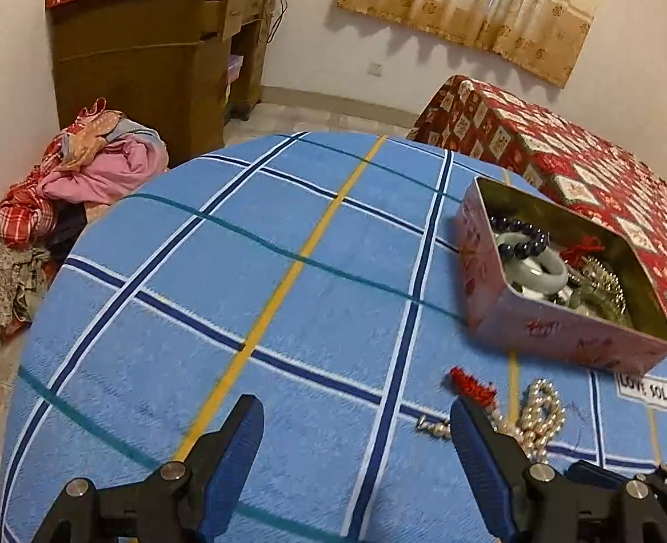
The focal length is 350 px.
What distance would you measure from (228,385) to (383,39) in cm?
216.8

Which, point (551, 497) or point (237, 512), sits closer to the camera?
point (551, 497)

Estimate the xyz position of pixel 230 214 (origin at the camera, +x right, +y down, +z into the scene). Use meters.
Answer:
(-0.075, -0.042, 0.245)

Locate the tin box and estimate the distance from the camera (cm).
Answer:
[552, 325], 19.2 cm

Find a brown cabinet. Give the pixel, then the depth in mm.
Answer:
[152, 47], 795 mm

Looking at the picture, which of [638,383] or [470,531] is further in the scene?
[638,383]

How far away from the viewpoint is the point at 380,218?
0.281 m

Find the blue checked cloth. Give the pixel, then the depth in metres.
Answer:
(295,288), 0.213 metres

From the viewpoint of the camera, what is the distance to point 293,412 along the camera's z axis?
0.157 m

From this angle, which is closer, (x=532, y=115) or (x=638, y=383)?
(x=638, y=383)

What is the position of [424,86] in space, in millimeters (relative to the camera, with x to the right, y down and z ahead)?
(549, -1177, 1947)

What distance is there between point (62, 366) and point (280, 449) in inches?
4.80

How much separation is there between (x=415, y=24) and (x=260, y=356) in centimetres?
209.3

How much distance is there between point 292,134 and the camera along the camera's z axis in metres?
0.352

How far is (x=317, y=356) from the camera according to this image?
183 mm

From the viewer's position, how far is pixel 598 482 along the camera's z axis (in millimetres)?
131

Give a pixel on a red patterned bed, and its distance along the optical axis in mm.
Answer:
(609, 173), 743 mm

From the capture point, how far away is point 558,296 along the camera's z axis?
0.822ft

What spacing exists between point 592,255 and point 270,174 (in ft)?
1.125

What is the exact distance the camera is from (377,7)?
155.6 cm

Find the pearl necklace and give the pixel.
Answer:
(543, 413)

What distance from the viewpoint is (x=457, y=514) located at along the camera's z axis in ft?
0.430
